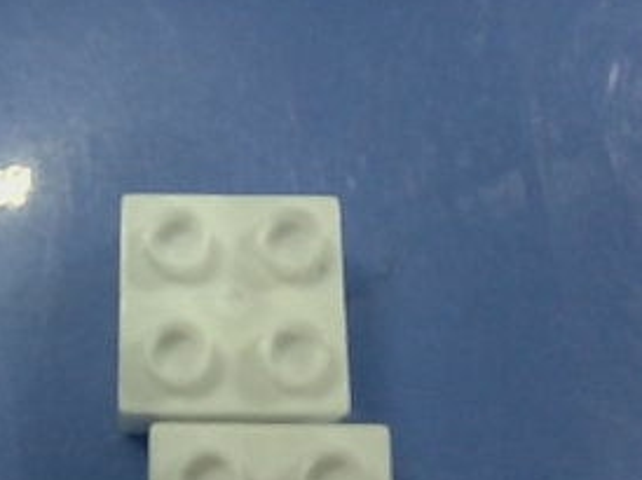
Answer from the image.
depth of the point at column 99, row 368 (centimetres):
16.5
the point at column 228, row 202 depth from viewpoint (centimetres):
15.7
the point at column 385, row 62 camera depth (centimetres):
19.0
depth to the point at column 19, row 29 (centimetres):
18.1
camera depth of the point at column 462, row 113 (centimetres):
19.0
